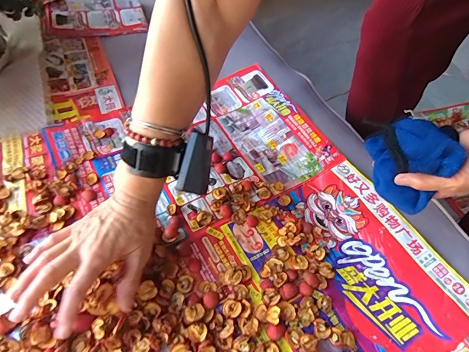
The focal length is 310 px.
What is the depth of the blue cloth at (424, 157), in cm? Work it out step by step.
Edges: (450, 126), (384, 199)
Real size ≈ 11.9 cm
Apparent size = √((450 - 384)² + (199 - 126)²) = 98 px
Depth = focal length × real size / apparent size = 310 × 11.9 / 98 = 37.6 cm
